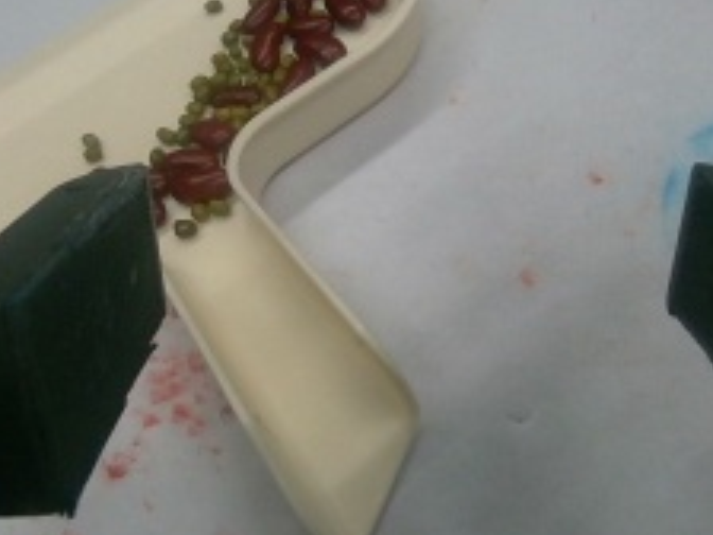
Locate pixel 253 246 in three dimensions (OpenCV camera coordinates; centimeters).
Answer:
(-2.4, -0.5, 16.4)

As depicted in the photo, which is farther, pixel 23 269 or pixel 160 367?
pixel 160 367

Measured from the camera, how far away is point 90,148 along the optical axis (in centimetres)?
18.9

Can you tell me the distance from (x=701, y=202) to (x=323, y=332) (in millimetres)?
81

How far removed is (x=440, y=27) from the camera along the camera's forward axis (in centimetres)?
18.6

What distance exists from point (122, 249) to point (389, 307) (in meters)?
0.068

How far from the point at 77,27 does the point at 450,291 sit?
0.157 m

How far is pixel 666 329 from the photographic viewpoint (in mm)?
131

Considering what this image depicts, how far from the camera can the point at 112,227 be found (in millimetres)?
89

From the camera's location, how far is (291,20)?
0.193m

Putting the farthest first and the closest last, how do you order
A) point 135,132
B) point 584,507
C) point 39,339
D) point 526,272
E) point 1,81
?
1. point 1,81
2. point 135,132
3. point 526,272
4. point 584,507
5. point 39,339

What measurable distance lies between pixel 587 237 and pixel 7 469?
0.375ft

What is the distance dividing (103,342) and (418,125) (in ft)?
0.348

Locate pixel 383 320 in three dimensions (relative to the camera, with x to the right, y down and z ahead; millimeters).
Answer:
(6, 11, 147)

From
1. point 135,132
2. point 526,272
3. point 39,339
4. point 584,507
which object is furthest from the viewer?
point 135,132

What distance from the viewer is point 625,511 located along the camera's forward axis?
0.117 meters

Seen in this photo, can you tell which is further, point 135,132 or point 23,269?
point 135,132

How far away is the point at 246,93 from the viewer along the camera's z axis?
0.183 m

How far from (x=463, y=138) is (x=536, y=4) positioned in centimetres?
4.8

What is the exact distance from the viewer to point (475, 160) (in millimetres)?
161

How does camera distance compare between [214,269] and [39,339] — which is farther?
[214,269]

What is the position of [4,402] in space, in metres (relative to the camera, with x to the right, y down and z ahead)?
(-0.035, 0.014, 0.071)

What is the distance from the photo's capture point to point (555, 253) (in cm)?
14.4
